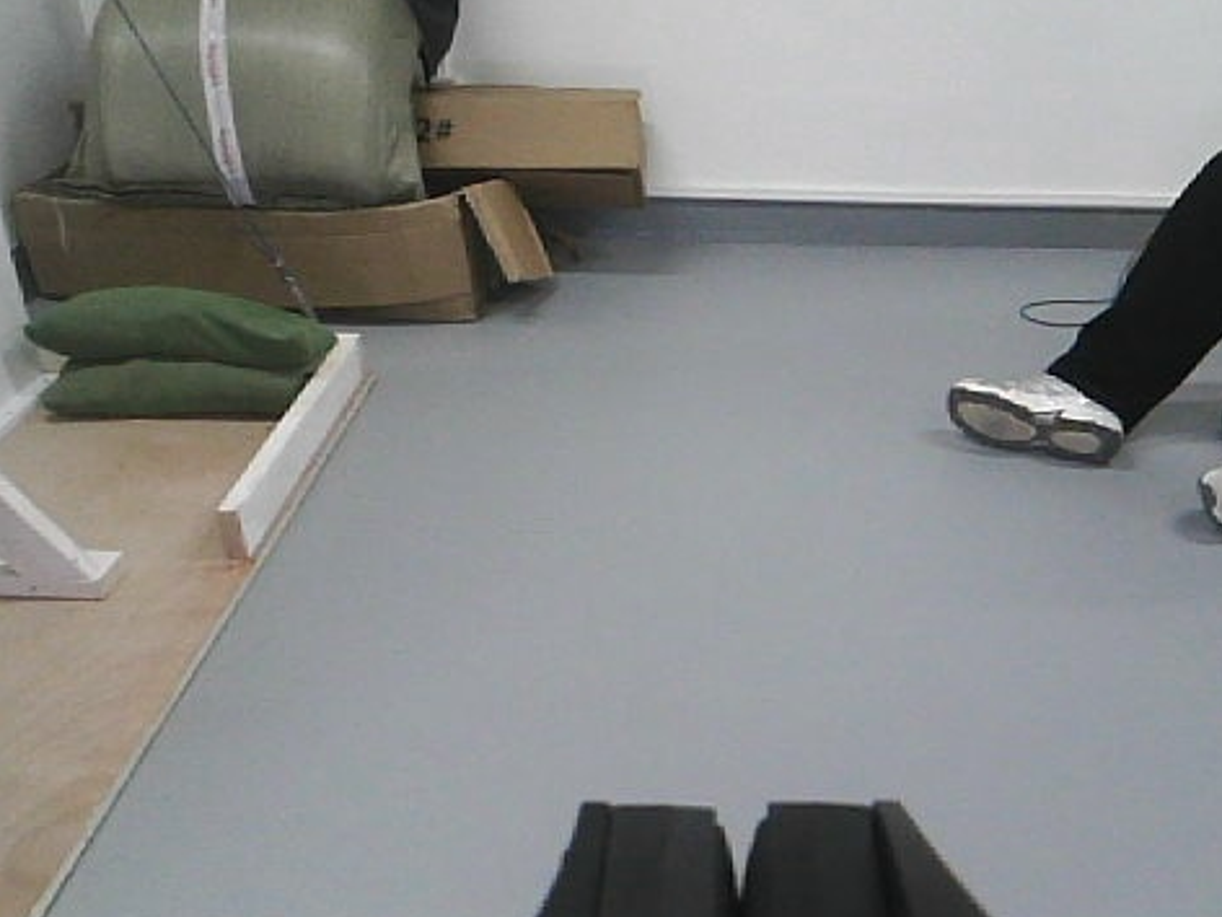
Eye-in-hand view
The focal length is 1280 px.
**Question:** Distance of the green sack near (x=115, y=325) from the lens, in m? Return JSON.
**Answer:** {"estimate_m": 2.153}

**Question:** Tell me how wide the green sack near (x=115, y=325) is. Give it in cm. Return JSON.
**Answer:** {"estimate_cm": 11.8}

